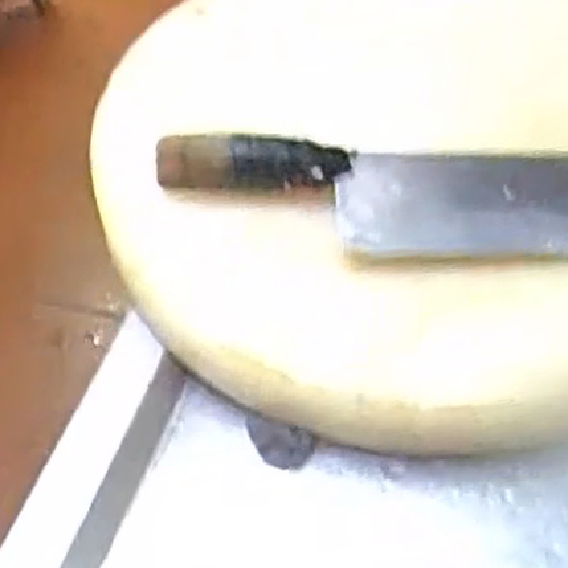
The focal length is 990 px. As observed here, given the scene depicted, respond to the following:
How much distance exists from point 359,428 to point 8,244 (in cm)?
118.2

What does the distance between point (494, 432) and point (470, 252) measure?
0.095 meters

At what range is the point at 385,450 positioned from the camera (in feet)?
1.636

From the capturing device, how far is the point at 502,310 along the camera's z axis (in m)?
0.520

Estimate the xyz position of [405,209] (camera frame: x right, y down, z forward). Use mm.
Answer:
(65, -40, 527)

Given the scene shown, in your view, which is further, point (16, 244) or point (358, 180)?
point (16, 244)

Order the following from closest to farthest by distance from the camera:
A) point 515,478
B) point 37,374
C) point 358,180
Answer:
point 515,478
point 358,180
point 37,374

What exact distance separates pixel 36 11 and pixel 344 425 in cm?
184.4

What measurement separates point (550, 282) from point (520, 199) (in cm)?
5.2

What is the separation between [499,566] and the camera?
1.521 ft

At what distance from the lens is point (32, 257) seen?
61.53 inches

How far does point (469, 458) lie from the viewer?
0.500 m

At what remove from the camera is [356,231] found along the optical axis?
1.689ft

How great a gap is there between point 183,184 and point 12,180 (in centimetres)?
118.8

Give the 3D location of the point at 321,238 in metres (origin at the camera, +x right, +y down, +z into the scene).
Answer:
(0.020, -0.024, 0.535)

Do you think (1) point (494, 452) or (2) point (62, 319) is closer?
(1) point (494, 452)

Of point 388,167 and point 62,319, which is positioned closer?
point 388,167

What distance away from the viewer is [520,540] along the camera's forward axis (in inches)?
18.42

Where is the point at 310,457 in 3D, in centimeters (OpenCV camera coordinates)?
(1.4, 8.9, 50.7)

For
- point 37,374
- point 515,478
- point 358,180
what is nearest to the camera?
point 515,478

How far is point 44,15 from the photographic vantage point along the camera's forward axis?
2.148 meters

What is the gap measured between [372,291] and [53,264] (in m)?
1.101

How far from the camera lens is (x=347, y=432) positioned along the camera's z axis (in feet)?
1.621
